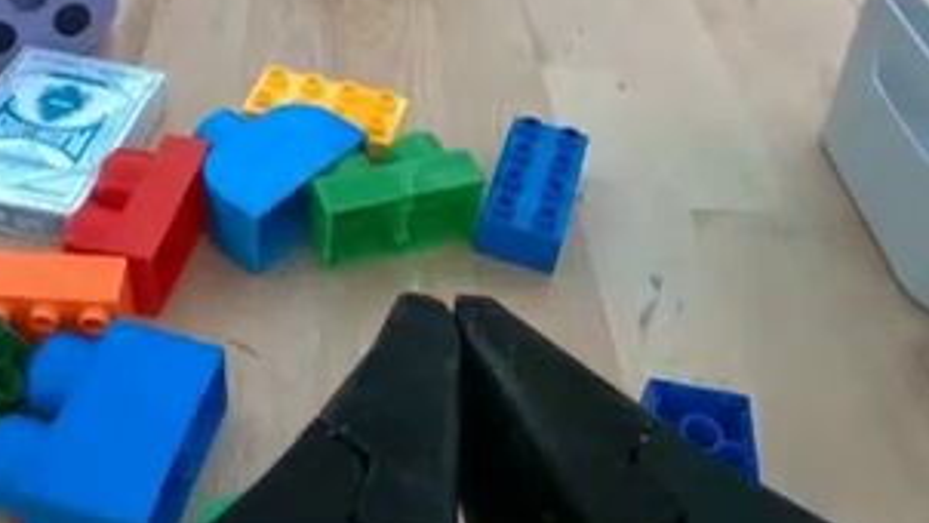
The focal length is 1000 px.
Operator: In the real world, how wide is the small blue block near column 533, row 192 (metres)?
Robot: 0.031 m
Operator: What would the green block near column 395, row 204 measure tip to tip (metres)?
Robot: 0.065 m
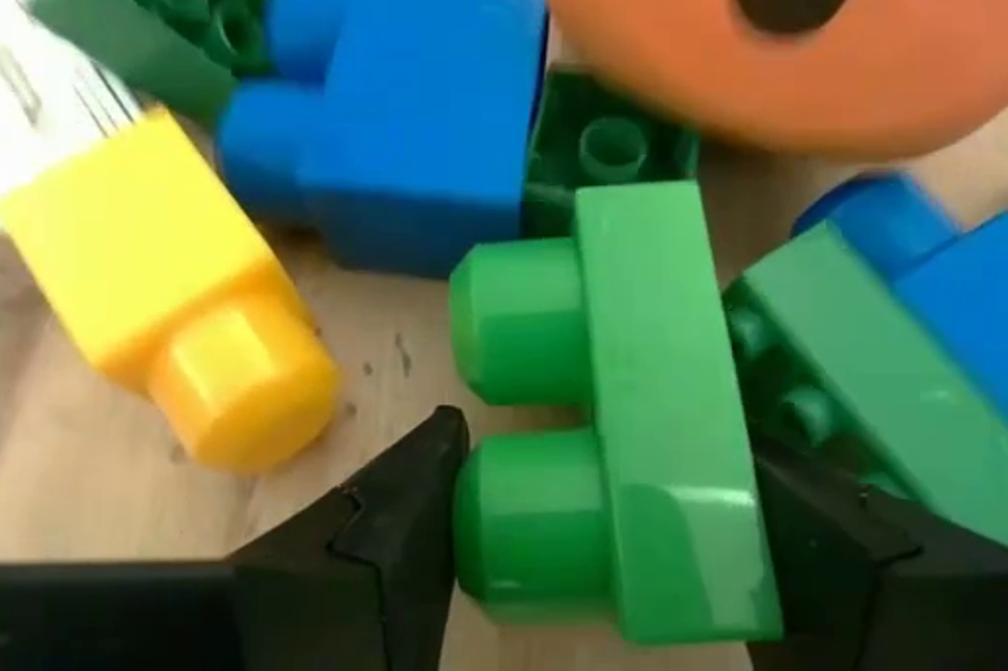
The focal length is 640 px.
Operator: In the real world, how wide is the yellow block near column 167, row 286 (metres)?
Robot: 0.030 m
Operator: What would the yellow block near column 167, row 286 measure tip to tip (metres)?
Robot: 0.060 m
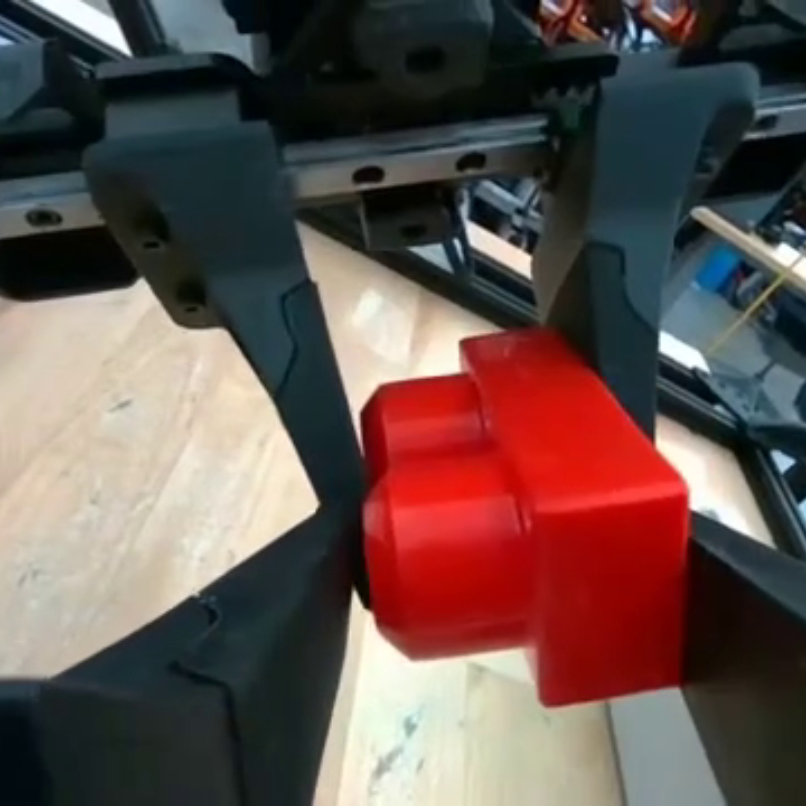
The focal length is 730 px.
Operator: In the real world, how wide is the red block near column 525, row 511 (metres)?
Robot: 0.040 m
